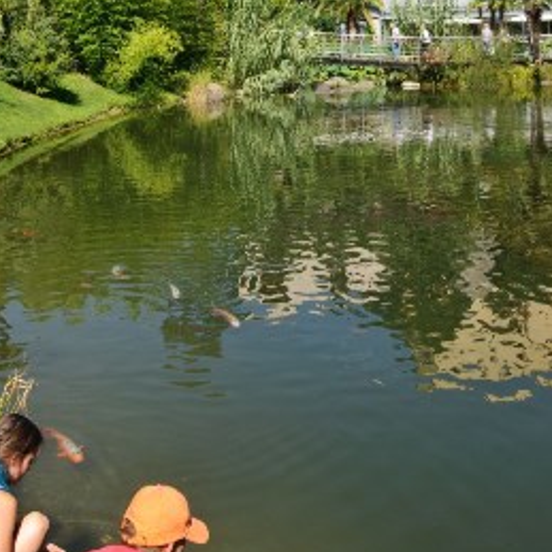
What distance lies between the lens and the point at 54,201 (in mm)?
20404

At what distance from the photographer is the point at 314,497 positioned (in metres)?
7.77

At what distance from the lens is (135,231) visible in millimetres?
17732

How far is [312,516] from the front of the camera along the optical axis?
7.44m

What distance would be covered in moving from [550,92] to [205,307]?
35.3 metres

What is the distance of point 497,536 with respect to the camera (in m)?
7.22

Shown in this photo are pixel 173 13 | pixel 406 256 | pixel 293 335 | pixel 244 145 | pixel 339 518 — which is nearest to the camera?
pixel 339 518

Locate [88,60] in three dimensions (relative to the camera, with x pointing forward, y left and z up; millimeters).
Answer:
(44152, 8451, 9676)

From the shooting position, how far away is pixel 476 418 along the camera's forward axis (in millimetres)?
9348

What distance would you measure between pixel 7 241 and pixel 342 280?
5.96 metres

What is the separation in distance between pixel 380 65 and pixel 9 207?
1372 inches

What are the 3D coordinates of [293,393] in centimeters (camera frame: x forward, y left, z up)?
(1005, -17, -120)

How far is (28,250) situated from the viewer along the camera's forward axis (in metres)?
16.1

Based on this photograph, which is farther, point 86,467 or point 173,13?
point 173,13

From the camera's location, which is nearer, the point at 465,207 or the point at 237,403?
the point at 237,403

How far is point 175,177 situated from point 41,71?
50.6 ft

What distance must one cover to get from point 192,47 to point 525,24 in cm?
2071

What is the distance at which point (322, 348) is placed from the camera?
11.4 meters

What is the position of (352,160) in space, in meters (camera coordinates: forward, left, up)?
(25.90, -2.01, 3.02)

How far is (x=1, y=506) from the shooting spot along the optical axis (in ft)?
13.8

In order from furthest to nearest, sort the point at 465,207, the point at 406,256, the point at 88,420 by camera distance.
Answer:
the point at 465,207, the point at 406,256, the point at 88,420

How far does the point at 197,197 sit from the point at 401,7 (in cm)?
3581

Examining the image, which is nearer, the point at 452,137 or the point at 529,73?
the point at 452,137
